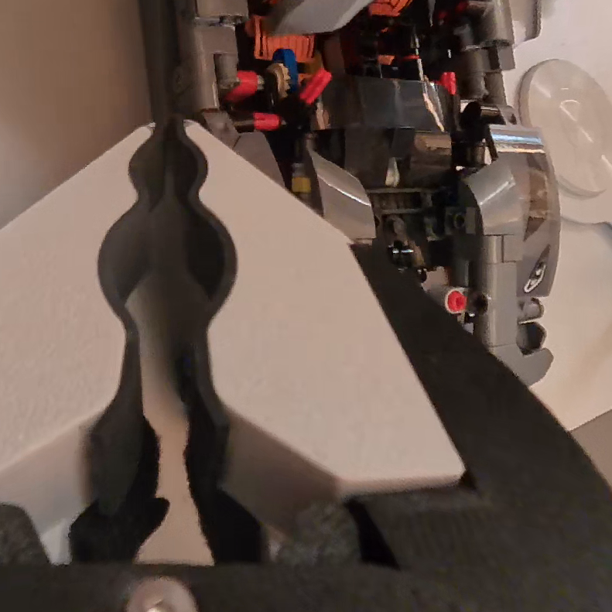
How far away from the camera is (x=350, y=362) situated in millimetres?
82

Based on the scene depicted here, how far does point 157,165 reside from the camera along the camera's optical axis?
0.386ft

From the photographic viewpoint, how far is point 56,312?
0.079 meters

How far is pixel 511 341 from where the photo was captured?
0.209 meters

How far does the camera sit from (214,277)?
0.103m

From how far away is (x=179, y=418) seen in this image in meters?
0.188

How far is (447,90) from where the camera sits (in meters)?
0.206

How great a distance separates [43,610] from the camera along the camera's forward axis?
52mm

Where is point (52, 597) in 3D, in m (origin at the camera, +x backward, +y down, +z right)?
(-0.052, 0.023, -0.021)

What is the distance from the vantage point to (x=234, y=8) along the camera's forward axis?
6.33 inches
